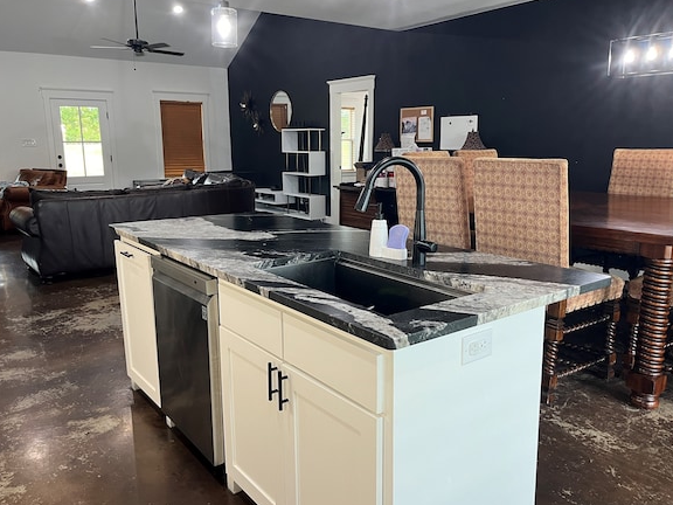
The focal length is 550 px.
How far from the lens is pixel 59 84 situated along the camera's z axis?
8.68 metres

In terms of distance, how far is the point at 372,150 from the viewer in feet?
22.9

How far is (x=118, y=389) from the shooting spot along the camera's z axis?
286cm

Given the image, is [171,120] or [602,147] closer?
[602,147]

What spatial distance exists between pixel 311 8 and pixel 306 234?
3.52 m

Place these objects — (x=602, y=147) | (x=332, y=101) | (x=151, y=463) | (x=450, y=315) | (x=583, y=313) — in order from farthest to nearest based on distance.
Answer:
(x=332, y=101), (x=602, y=147), (x=583, y=313), (x=151, y=463), (x=450, y=315)

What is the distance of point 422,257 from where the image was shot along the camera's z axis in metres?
1.71

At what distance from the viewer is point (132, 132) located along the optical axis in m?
9.42

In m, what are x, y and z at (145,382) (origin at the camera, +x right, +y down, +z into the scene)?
(-0.90, 0.61, 2.56)

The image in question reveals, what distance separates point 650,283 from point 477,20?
3.86 meters

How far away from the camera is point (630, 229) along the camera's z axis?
2.49 metres

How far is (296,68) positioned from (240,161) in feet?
8.14

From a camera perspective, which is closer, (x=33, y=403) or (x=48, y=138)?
(x=33, y=403)

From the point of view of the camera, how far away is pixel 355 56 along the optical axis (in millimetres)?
7095

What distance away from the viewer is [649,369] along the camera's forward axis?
258 cm

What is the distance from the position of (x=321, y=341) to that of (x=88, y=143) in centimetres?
904

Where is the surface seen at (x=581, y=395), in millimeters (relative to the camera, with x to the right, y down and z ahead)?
(1222, 715, 2735)

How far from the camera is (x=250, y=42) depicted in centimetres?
930

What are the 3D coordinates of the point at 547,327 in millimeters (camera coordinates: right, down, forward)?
(986, 352, 2558)

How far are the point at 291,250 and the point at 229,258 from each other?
22 cm

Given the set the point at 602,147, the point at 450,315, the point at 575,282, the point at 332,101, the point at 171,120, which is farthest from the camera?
the point at 171,120

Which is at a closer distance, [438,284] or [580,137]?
[438,284]

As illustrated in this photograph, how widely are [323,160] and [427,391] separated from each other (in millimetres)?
6903
